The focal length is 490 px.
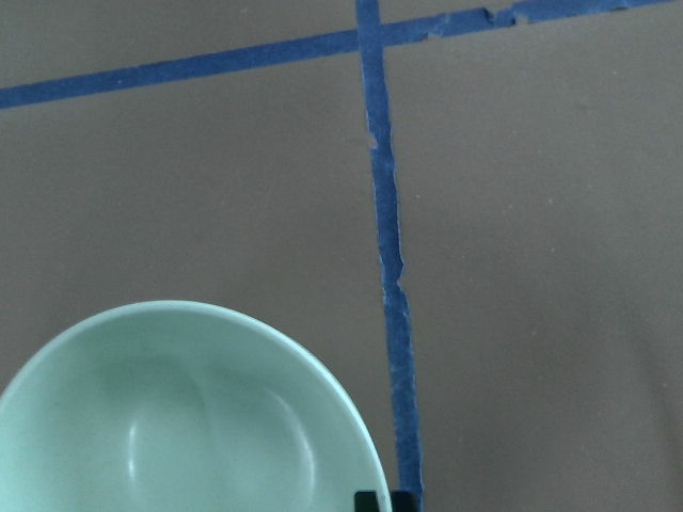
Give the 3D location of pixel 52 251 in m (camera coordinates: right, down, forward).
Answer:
(-0.131, -0.001, 0.223)

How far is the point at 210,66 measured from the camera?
8.57 inches

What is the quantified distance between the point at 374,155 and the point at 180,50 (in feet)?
0.329

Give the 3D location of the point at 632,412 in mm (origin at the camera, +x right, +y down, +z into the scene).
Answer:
(107, 58, 182)

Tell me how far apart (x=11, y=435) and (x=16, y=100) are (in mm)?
153

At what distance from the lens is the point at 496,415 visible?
189 mm

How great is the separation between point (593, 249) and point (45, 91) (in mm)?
249

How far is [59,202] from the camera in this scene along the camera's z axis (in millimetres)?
224

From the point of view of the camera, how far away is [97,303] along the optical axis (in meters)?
0.217

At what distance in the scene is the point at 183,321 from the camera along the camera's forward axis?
178 millimetres

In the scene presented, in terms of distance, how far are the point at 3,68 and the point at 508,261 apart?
24.7 centimetres

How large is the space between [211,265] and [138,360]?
0.048m

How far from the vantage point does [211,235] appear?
0.211 meters

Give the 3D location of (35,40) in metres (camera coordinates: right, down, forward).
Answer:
(-0.145, -0.101, 0.232)

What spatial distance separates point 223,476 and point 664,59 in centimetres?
23.7

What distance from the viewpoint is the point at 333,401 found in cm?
18.4

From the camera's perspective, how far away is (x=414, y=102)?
20.2 cm

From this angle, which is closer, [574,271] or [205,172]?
[574,271]

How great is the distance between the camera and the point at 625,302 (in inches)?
7.28

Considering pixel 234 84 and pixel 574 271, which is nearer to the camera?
pixel 574 271

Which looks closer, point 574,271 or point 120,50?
point 574,271
